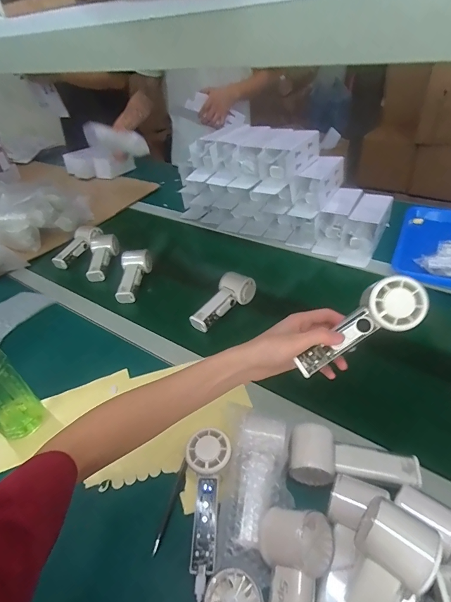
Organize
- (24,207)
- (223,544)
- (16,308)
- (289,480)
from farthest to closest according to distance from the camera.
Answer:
1. (24,207)
2. (16,308)
3. (289,480)
4. (223,544)

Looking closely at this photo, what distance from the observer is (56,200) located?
1.023m

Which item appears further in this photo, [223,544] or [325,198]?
[325,198]

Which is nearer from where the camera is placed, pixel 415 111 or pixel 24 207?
pixel 24 207

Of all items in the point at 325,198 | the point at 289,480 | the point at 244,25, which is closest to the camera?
the point at 289,480

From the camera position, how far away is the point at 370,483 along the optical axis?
410mm

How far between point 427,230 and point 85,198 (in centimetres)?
101.3

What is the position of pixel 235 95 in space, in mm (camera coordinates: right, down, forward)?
(33, -691, 1200)

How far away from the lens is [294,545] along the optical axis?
0.347 m

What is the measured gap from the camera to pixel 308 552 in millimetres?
350

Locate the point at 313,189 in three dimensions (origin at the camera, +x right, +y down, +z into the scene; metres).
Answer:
(0.217, -0.275, 0.881)

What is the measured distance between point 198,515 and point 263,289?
2.317 ft

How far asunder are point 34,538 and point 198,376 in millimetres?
201

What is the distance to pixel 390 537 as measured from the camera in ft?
1.036

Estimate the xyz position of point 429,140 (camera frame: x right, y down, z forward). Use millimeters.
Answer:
(1286, -1010, 2253)

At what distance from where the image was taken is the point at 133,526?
43.6cm

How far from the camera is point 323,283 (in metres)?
1.019

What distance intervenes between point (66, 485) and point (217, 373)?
184mm

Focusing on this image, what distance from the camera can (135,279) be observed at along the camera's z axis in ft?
2.689

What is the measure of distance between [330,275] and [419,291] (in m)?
0.641

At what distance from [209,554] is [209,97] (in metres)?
1.195

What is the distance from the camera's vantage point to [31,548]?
28.9 centimetres
